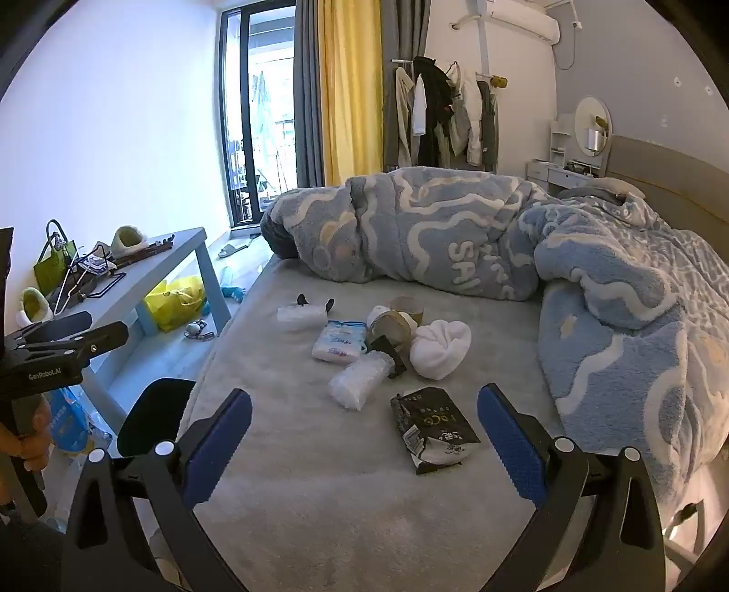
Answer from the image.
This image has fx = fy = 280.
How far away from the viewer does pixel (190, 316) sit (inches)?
around 46.0 in
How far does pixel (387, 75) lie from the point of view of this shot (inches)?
around 58.2 in
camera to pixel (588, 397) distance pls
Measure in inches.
around 7.3 in
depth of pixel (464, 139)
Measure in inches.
around 67.7 in
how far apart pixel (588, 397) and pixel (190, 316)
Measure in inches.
around 56.5 in
